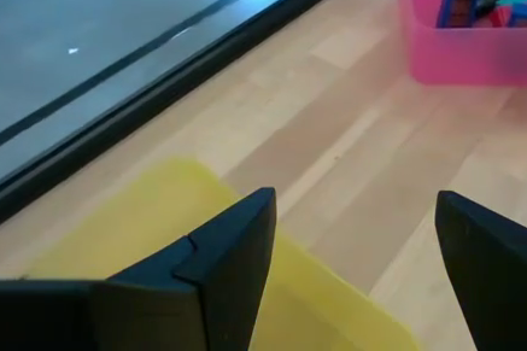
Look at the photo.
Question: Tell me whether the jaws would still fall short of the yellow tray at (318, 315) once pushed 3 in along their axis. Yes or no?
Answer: Yes

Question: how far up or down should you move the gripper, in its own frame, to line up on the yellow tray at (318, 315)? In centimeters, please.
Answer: Down: 13 cm

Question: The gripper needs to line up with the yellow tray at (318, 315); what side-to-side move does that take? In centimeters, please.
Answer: Left: 1 cm

